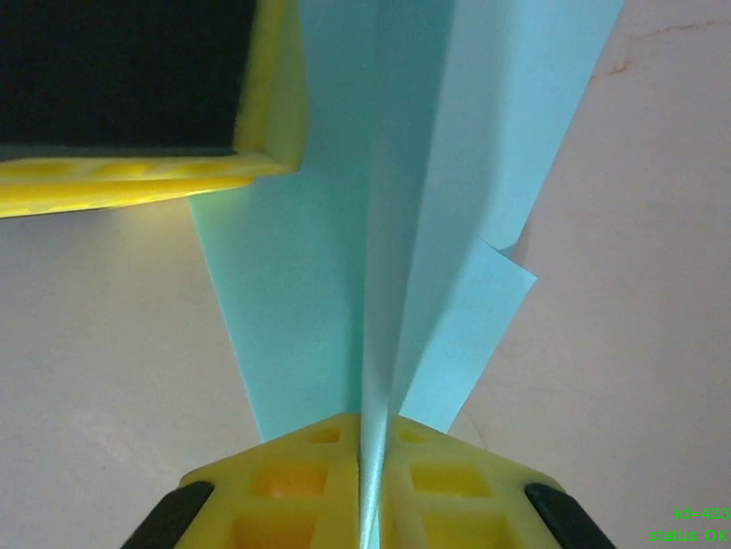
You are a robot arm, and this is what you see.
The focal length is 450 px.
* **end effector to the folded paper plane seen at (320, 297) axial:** 1.0 inches
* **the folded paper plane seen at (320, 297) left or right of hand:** Left
